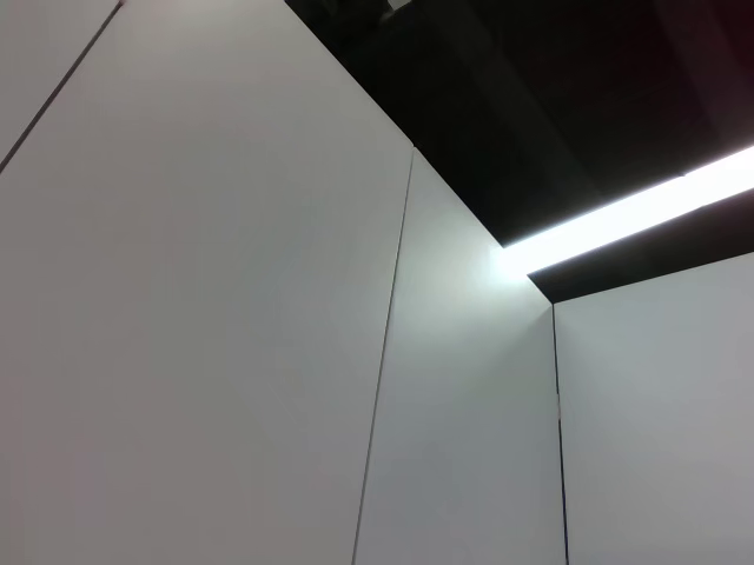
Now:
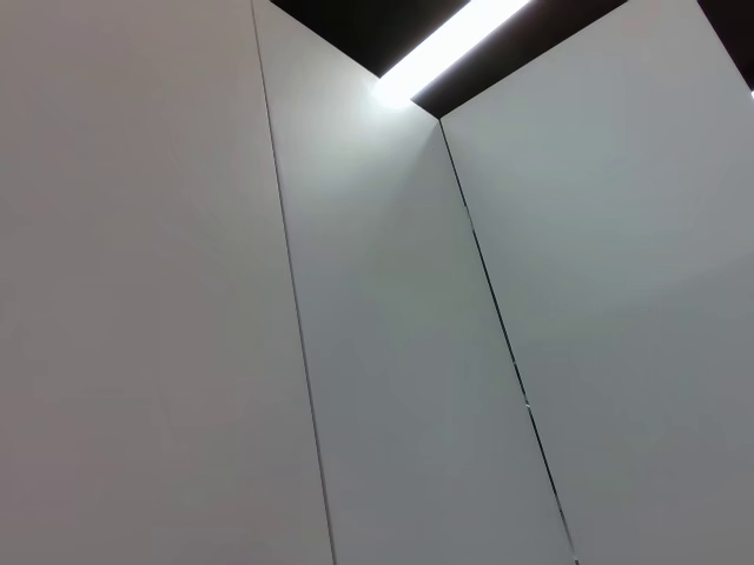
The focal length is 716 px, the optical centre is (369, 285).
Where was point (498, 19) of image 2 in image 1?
[635, 227]
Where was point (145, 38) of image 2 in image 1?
[315, 163]
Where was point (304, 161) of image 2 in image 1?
[416, 304]
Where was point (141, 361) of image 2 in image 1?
[218, 440]
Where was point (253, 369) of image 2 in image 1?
[313, 482]
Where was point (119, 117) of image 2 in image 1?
[272, 222]
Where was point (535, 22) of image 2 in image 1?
[671, 240]
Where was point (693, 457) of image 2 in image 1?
out of view
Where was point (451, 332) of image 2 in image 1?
[511, 513]
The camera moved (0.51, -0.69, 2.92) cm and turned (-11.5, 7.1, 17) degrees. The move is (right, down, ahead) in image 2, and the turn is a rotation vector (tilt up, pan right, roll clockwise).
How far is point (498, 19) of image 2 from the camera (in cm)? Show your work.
In image 1: (635, 227)
Lens distortion: small
With the camera's turn undone = (635, 227) rotated by (11.5, -7.1, -17) degrees = (499, 20)
Parallax in x = 499 − 498 = 1 px, too small to triangulate
Depth ≈ 279.2 cm
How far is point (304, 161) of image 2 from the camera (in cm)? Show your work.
In image 1: (416, 304)
Lens distortion: small
With the camera's turn undone = (416, 304) rotated by (11.5, -7.1, -17) degrees = (310, 159)
Parallax in x = 310 − 304 = 6 px, too small to triangulate
Depth ≈ 80.5 cm
